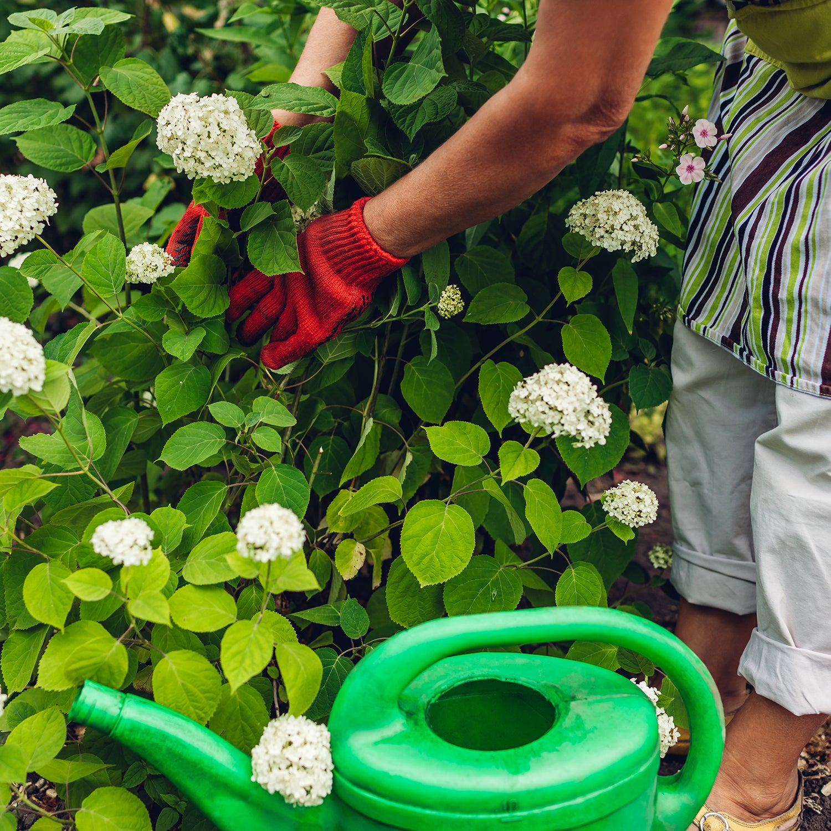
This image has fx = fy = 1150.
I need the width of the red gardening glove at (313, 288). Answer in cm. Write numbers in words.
eleven centimetres
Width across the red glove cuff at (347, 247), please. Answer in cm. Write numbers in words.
nine centimetres
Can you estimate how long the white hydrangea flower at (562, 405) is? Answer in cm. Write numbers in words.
ten centimetres
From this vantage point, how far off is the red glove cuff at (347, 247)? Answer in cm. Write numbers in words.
one hundred twenty-two centimetres
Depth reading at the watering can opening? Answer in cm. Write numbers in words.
one hundred eleven centimetres
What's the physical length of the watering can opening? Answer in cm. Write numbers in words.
twelve centimetres
